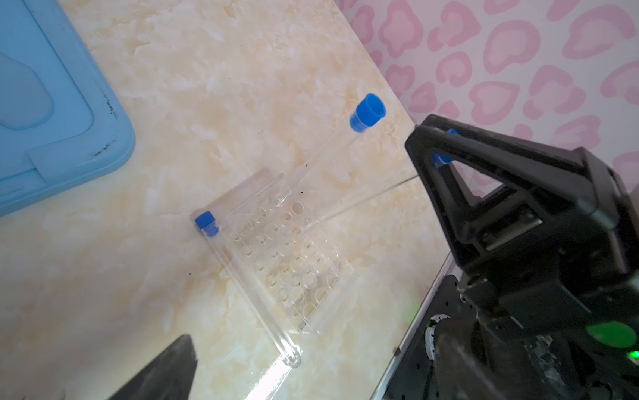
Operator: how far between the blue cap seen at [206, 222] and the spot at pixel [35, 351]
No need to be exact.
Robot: around 0.13 m
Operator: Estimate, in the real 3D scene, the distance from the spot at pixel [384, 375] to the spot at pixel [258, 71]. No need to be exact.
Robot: around 0.38 m
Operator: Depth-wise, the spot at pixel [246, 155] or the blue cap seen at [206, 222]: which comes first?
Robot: the blue cap seen at [206, 222]
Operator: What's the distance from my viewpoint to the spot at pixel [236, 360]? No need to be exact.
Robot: around 0.22 m
